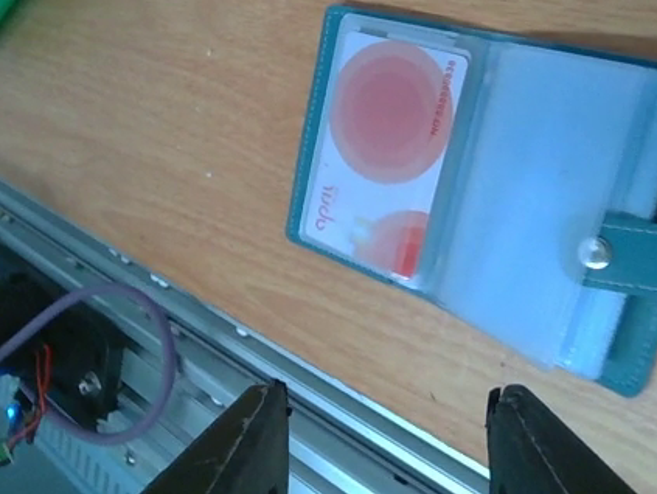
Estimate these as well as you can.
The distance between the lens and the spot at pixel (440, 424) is 0.243 meters.
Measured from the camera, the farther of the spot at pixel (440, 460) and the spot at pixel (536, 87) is the spot at pixel (440, 460).
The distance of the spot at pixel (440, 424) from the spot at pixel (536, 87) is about 0.135 meters.
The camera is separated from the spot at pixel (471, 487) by 0.246 meters.
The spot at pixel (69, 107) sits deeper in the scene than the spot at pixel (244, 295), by 0.086 meters.
